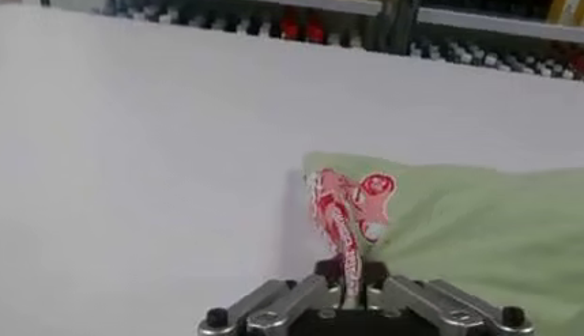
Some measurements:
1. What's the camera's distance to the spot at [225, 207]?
~10.3 inches
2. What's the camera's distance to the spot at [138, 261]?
~8.6 inches
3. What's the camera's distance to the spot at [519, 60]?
~60.0 inches
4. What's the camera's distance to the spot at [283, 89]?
~16.3 inches
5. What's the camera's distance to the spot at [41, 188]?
~10.2 inches
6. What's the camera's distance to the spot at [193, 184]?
~11.0 inches
